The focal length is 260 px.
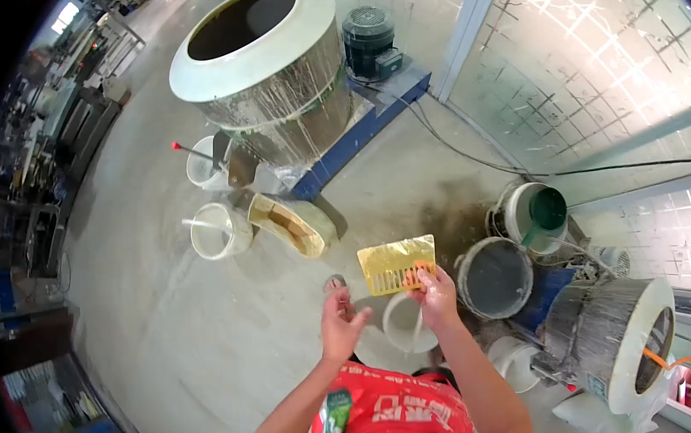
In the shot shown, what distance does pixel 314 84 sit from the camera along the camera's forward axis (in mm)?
619

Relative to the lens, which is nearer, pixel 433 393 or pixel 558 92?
pixel 433 393

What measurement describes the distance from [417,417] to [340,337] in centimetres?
25.4

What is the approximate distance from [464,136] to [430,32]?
2.066 feet

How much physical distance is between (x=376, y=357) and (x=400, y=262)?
91.9 cm

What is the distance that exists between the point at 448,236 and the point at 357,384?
3.114ft

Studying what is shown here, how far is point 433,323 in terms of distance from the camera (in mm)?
409

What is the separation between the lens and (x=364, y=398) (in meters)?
0.485

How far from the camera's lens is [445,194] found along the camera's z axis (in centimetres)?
130.3

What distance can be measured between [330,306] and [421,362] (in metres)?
0.905

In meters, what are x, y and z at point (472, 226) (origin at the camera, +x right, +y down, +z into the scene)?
(0.666, 0.039, 1.267)

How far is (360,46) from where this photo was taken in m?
0.937

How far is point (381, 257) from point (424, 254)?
0.089m

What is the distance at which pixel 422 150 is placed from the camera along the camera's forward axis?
1334 millimetres

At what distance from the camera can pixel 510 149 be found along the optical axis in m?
1.263

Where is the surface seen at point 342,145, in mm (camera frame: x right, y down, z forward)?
(-19, -307, 1109)

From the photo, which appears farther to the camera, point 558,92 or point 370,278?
point 558,92

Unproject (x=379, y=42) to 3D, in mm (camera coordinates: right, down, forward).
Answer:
(120, -756, 939)

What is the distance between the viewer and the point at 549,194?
95.6 cm

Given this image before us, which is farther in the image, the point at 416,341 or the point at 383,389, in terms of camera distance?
the point at 416,341

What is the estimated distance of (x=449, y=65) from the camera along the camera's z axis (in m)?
1.106
